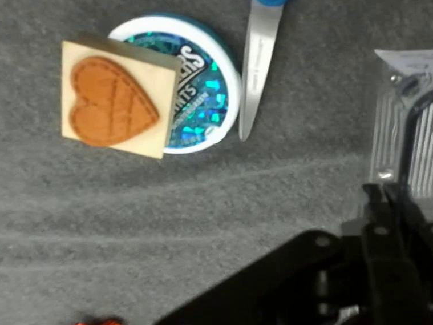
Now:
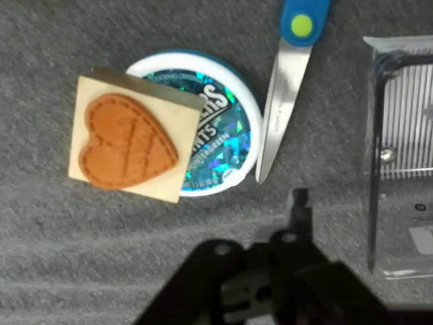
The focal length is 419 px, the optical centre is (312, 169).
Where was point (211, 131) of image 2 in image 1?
[191, 91]
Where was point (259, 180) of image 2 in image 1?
[243, 138]
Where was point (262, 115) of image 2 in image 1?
[239, 75]
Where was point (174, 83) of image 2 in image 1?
[153, 45]
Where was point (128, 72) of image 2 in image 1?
[110, 36]
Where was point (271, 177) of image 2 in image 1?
[253, 135]
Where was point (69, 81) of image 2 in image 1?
[60, 47]
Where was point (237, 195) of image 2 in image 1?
[223, 152]
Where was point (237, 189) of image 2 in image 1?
[222, 147]
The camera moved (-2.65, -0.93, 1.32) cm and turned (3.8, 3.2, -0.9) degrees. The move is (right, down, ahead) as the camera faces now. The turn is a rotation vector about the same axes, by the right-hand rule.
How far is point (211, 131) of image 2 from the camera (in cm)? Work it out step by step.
Match in image 1: (191, 91)
Lens distortion: small
Corrected for the turn = (191, 91) rotated by (-3.8, -3.2, 0.9) degrees = (168, 116)
Shift in x = 168 - 211 = -43 px
Pixels from centre = 168 - 312 = -144 px
Depth = (focal length × move right - pixels from centre × move ahead) / shift = (419 × (-2.65) - (-144) × 1.32) / (-43) = (-1110.35 - (-190.08)) / (-43) = -920.27 / (-43) = 21.4 cm
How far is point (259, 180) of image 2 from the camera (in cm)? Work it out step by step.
Match in image 1: (243, 138)
Lens distortion: small
Corrected for the turn = (243, 138) rotated by (-3.8, -3.2, 0.9) degrees = (219, 164)
Shift in x = 219 - 259 = -40 px
Pixels from centre = 219 - 312 = -93 px
Depth = (focal length × move right - pixels from centre × move ahead) / shift = (419 × (-2.65) - (-93) × 1.32) / (-40) = (-1110.35 - (-122.76)) / (-40) = -987.59 / (-40) = 24.7 cm
